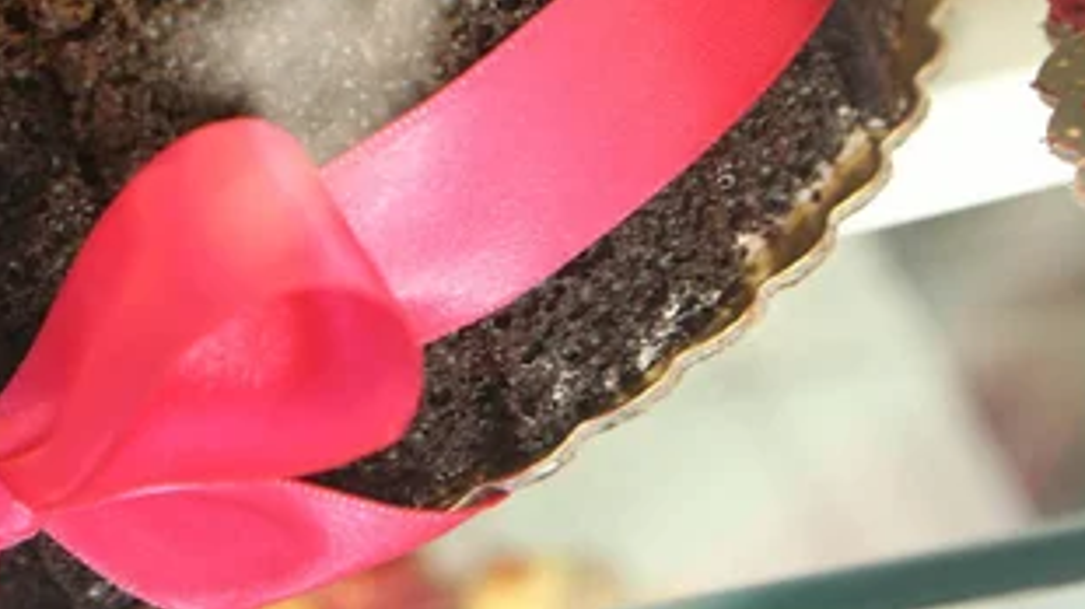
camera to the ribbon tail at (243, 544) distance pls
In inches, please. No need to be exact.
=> 16 inches.
